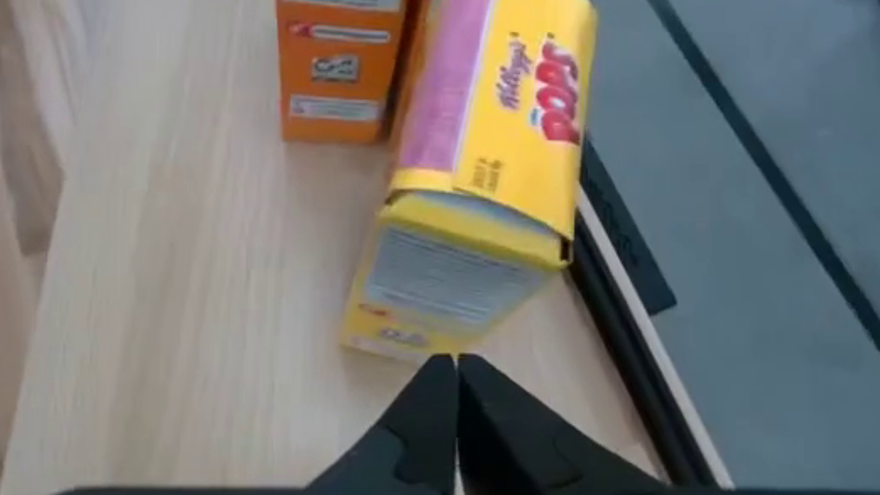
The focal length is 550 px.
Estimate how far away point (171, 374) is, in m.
0.200
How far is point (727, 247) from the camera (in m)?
1.546
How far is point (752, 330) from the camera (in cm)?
146.8
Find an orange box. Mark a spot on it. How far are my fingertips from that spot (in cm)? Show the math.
Where the fingertips would meet: pixel (457, 379), depth ≈ 10.9 cm
Orange box: pixel (340, 14), depth ≈ 17.5 cm
Forward = object depth - fingertip depth = 17.5 - 10.9 = 6.6 cm
Right of the fingertips ≈ -3.1 cm
Down from the fingertips ≈ -10.6 cm
Total distance = sqrt(forward^2 + right^2 + down^2) = sqrt(6.6^2 + (-3.1)^2 + (-10.6)^2) = 12.9 cm
